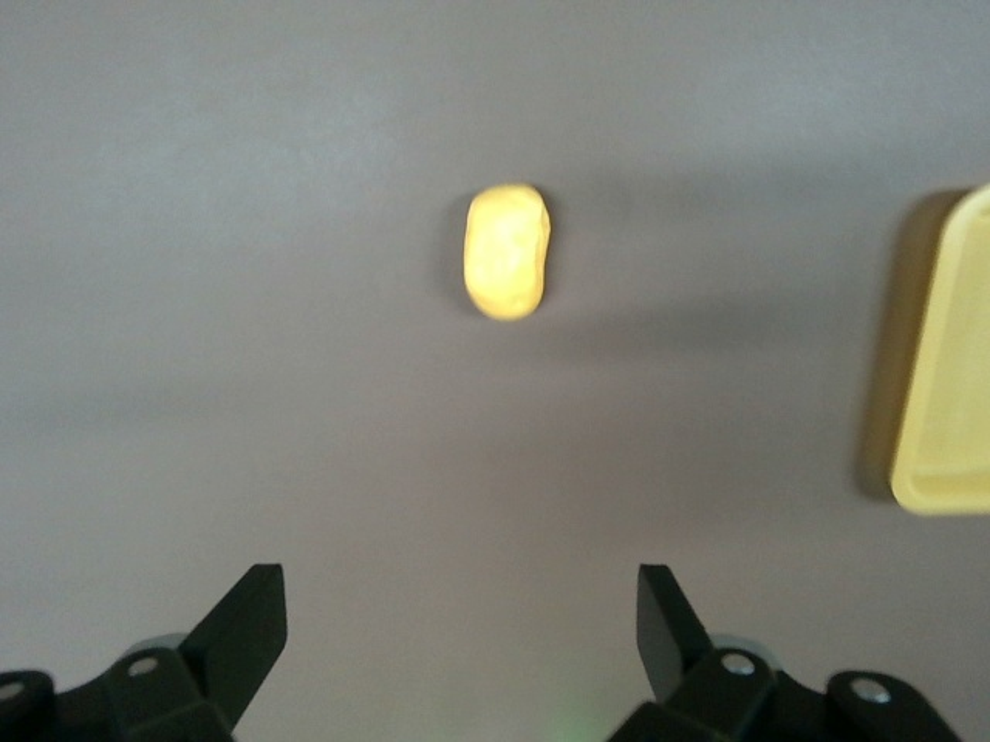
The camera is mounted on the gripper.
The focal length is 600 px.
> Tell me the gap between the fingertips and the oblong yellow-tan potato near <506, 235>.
0.277m
